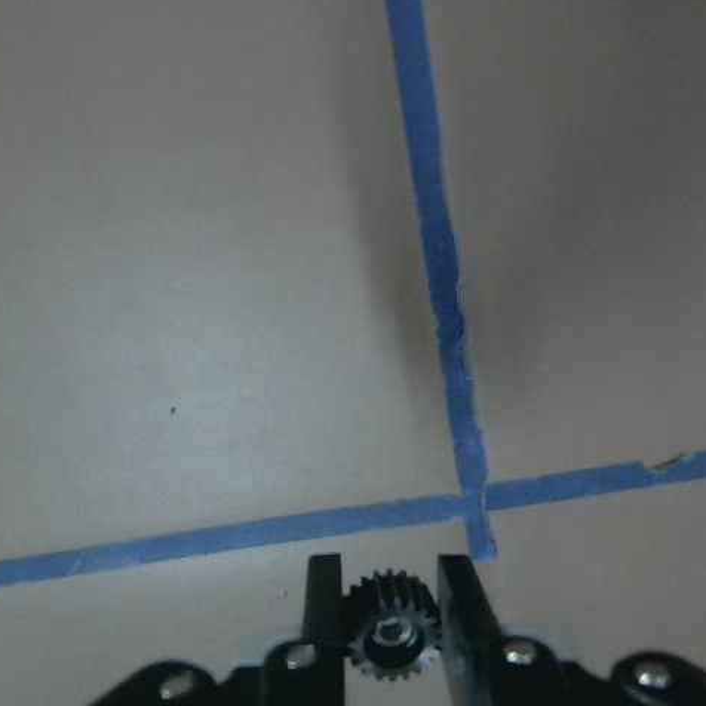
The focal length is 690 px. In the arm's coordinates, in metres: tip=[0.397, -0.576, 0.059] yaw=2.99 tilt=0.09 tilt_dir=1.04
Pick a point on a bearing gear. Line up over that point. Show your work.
Bearing gear: pixel (389, 613)
Where the gripper would land: (389, 598)
Error right in the picture ≈ 0.000 m
Error up in the picture ≈ 0.008 m, ignoring height (the point only appears below the landing spot because of the viewpoint)
Picture right, in the arm's axes = (cos(yaw), sin(yaw)) = (cos(2.99), sin(2.99)) = (-0.989, 0.151)
Picture up, in the arm's axes = (-sin(yaw), cos(yaw)) = (-0.151, -0.989)
Move = error right × picture right + error up × picture up = 0.000 × (-0.989, 0.151) + 0.008 × (-0.151, -0.989) = (-0.001, -0.008) m
Goal = tip + move = (0.397, -0.576) + (-0.001, -0.008) = (0.396, -0.584) m
Distance to move = √((-0.001)² + (-0.008)²) = 0.008 m
Lined up already (within 0.02 m)? 0.008 < 0.02, so yes
